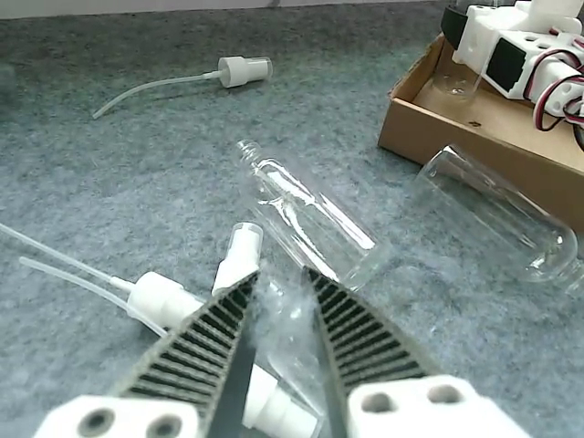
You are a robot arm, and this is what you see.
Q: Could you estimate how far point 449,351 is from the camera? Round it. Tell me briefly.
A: Close to 21 centimetres.
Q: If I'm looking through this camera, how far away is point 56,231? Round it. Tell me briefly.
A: Around 23 centimetres.
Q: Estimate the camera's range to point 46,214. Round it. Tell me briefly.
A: About 23 centimetres from the camera.
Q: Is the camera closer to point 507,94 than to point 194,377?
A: no
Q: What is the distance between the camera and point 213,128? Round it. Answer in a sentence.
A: The depth is 30 centimetres.
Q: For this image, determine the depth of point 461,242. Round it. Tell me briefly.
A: Roughly 26 centimetres.
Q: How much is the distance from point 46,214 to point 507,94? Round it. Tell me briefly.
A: About 29 centimetres, straight-line.
